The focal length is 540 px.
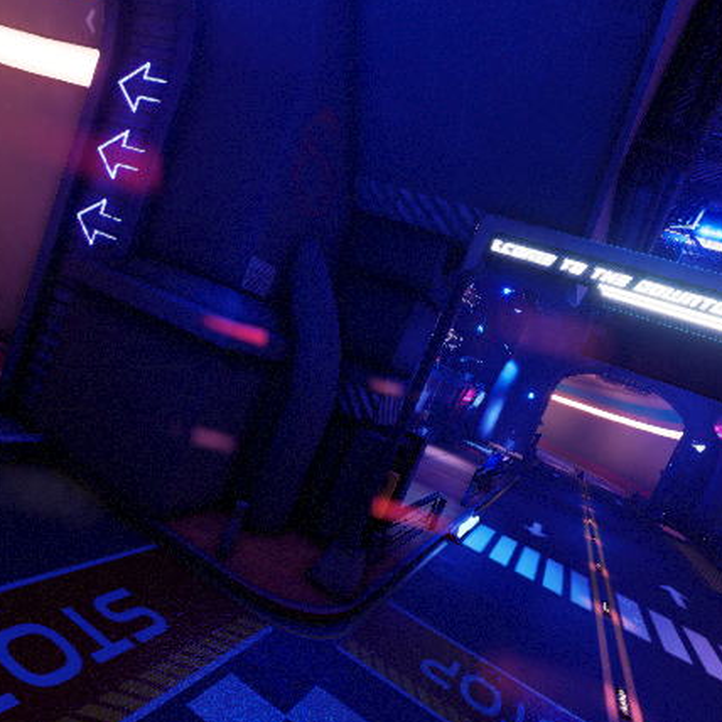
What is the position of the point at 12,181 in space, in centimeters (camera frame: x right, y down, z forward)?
(-868, -442, 1311)

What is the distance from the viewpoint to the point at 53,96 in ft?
42.1

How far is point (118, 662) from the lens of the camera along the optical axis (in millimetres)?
5974

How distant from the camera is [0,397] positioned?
11.6 m

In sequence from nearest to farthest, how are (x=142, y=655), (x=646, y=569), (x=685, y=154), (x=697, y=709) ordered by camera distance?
(x=142, y=655) → (x=685, y=154) → (x=697, y=709) → (x=646, y=569)

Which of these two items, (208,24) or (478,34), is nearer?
(478,34)

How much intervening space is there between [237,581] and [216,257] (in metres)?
5.88

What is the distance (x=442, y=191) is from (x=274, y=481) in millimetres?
6800

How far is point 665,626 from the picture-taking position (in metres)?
17.1

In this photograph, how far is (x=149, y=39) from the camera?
11211 millimetres

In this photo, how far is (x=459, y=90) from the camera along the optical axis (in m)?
10.2

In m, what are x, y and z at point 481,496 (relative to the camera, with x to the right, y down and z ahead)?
(5.45, 6.35, 25.00)

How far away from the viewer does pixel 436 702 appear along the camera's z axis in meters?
7.95

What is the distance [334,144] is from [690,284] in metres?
6.78

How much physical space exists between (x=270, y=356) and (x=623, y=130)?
691 centimetres

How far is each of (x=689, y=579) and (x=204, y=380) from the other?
27422 millimetres

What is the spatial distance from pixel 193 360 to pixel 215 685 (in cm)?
538

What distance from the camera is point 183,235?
10.5 metres

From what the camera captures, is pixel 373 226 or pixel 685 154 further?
pixel 373 226

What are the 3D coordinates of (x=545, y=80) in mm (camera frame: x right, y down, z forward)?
(2887, -4428, 9411)

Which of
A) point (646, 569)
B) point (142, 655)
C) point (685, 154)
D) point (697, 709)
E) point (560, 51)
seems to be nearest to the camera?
point (142, 655)

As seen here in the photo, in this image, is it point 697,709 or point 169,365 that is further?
point 697,709

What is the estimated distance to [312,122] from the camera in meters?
10.3
